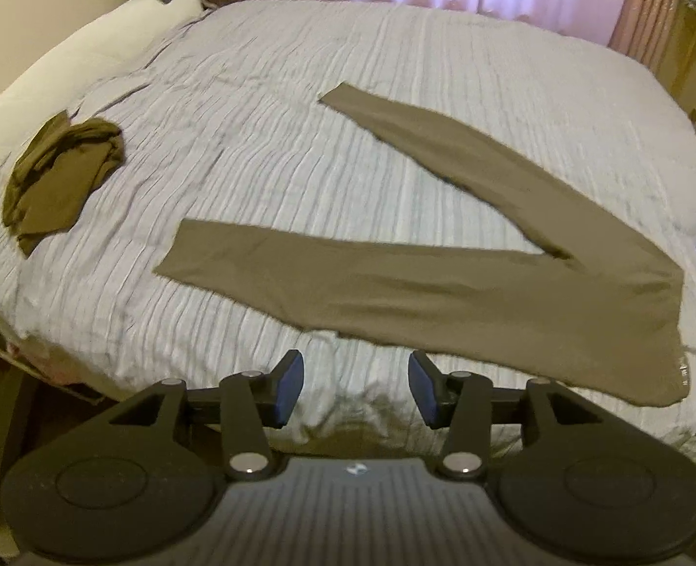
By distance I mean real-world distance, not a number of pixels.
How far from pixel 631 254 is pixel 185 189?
80.9cm

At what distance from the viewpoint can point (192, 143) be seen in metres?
0.648

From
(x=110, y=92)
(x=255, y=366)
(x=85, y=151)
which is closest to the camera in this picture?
(x=255, y=366)

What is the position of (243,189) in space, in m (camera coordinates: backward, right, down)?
(-0.578, -0.178, -0.157)

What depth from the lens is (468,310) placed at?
0.451m

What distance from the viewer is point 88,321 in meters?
0.445

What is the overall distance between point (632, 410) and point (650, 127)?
897 millimetres

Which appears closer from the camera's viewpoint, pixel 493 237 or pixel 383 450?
pixel 383 450

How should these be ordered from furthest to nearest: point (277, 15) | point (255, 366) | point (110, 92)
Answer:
point (277, 15) > point (110, 92) > point (255, 366)

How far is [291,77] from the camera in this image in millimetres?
795

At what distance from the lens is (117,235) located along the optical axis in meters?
0.521

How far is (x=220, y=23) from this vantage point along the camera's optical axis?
104.5cm

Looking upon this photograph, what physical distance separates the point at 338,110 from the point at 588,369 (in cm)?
67.8

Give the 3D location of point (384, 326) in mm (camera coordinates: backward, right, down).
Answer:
(-443, 45, 54)

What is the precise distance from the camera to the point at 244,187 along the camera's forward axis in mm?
579

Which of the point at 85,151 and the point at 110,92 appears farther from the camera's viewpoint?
the point at 110,92

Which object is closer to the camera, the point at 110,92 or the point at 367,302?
the point at 367,302

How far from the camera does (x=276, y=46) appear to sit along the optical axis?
0.893m

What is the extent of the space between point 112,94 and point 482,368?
3.213ft

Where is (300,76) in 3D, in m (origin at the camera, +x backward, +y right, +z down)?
(-0.798, -0.122, -0.519)

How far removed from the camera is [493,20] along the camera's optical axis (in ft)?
3.434

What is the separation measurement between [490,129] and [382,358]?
1.842 feet

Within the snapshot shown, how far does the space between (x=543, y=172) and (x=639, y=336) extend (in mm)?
366
